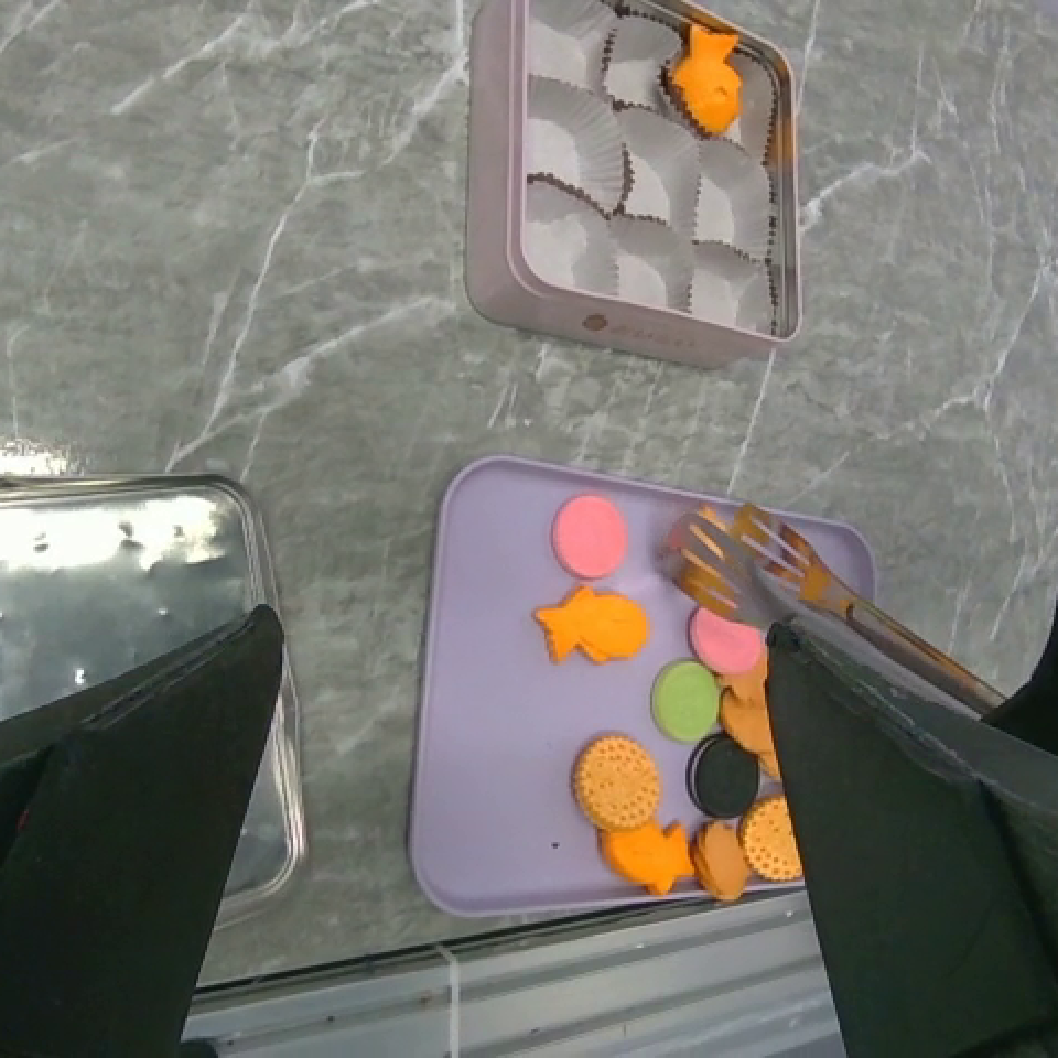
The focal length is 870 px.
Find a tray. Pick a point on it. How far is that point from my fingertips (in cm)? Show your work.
Where the fingertips would meet: at (520, 637), depth ≈ 14.9 cm
Tray: at (501, 838), depth ≈ 42.2 cm
Forward = object depth − fingertip depth = 42.2 − 14.9 = 27.3 cm
Right of the fingertips ≈ -2.0 cm
Down from the fingertips ≈ 13.1 cm
Total distance = √(forward² + right² + down²) = √(27.3² + (-2.0)² + 13.1²) = 30.3 cm
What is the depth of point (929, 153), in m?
0.661
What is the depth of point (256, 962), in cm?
36.3
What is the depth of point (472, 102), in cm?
45.4
